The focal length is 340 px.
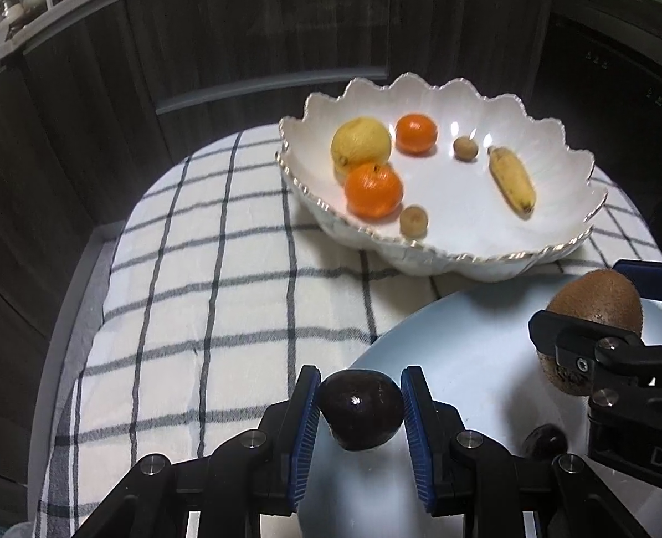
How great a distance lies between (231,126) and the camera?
31.71 inches

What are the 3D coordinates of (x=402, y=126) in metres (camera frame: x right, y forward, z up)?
(0.072, 0.327, 0.150)

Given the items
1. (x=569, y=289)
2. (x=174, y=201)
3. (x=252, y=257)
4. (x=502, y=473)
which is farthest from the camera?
(x=174, y=201)

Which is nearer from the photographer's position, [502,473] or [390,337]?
[502,473]

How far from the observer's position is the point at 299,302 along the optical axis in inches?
9.57

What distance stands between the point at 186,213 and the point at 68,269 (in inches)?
33.08

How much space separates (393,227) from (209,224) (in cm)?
16.8

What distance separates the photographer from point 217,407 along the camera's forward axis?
19.4cm

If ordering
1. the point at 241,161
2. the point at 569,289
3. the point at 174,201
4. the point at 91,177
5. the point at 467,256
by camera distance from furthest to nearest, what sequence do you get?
the point at 91,177 → the point at 241,161 → the point at 174,201 → the point at 467,256 → the point at 569,289

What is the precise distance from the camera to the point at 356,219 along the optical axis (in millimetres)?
279

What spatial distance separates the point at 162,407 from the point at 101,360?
0.076 m

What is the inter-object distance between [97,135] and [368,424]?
3.349ft

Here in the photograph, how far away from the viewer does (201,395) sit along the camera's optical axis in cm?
19.9

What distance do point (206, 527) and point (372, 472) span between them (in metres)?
0.138

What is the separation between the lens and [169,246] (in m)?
0.292

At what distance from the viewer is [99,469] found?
0.163 metres

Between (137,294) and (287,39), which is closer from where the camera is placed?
(137,294)

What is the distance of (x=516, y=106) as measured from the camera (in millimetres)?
310

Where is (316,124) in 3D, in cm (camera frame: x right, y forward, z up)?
(-1.6, 31.5, 14.2)

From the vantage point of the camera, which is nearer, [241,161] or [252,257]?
[252,257]

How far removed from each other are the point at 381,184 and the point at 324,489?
8.46 inches

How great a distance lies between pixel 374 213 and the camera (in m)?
0.268

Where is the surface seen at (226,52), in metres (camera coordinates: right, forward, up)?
(-0.252, 0.653, 0.505)
